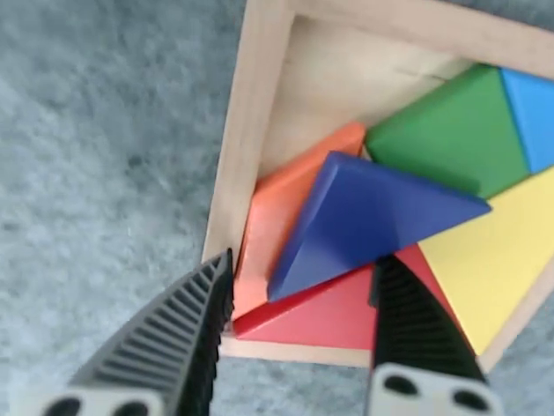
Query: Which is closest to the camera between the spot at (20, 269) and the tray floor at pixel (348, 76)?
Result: The tray floor at pixel (348, 76)
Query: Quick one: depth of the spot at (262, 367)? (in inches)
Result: 6.0 inches
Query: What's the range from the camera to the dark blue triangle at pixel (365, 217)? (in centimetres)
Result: 10.8 centimetres
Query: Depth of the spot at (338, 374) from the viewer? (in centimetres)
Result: 15.7 centimetres
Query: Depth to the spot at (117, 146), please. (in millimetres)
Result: 108 millimetres
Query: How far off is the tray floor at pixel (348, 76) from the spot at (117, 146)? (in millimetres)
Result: 63 millimetres
